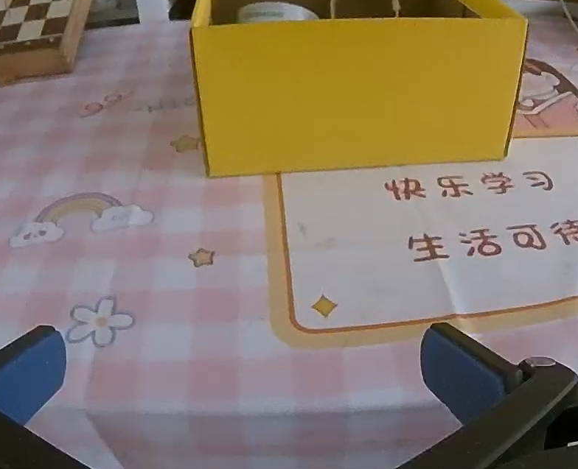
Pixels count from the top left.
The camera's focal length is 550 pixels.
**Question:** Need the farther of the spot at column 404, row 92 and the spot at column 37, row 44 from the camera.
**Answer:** Farther: the spot at column 37, row 44

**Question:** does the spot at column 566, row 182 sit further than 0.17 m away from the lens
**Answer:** Yes

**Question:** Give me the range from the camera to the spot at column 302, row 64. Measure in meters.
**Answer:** I'd say 0.349 m.

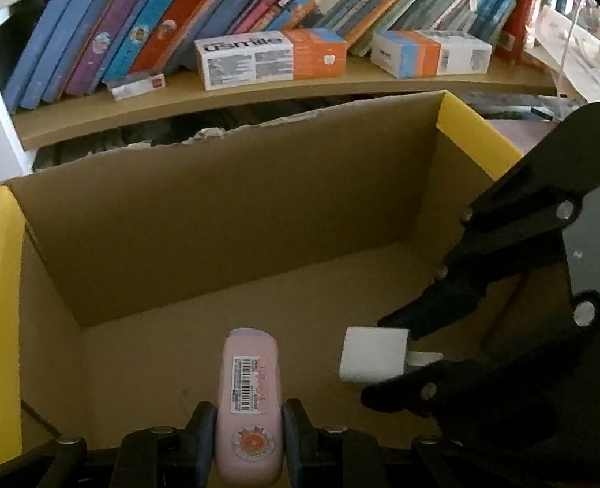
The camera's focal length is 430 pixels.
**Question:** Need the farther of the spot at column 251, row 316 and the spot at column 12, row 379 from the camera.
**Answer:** Farther: the spot at column 251, row 316

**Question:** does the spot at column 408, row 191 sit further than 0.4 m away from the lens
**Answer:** No

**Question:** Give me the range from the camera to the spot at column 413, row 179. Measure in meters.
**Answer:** I'd say 0.259 m.

